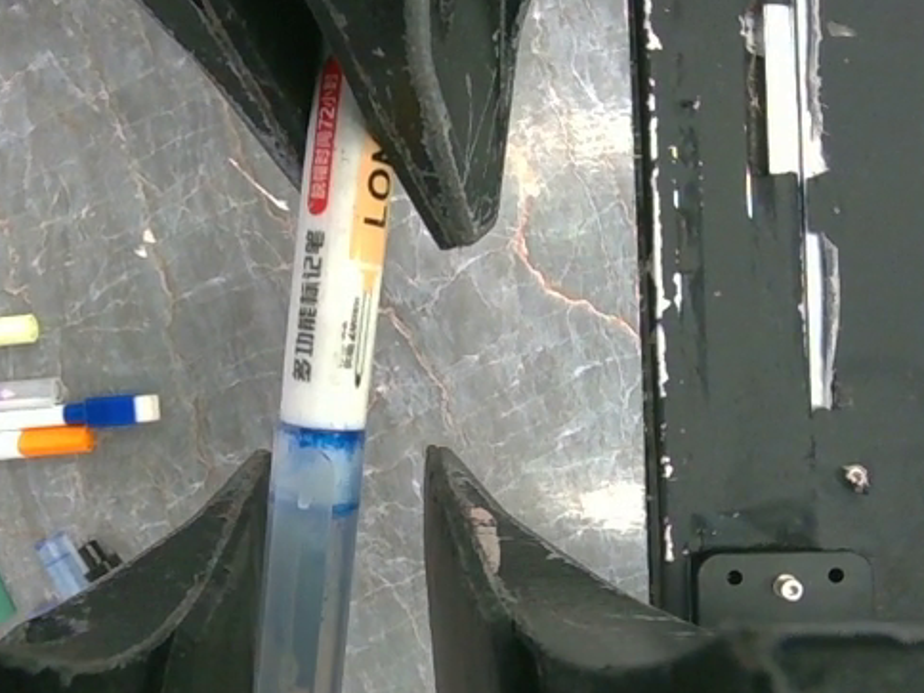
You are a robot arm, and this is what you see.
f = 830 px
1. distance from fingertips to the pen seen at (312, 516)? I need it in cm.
The fingertips are 4.7 centimeters from the pen seen at (312, 516).
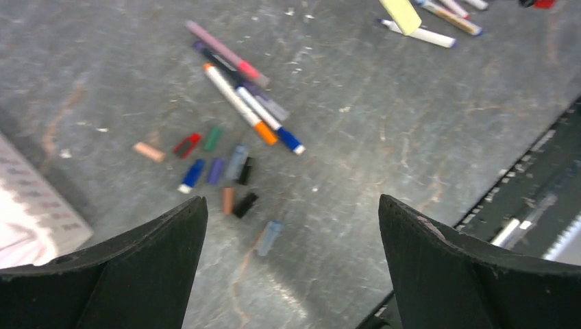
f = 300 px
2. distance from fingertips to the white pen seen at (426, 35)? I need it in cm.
The fingertips are 35.9 centimeters from the white pen seen at (426, 35).
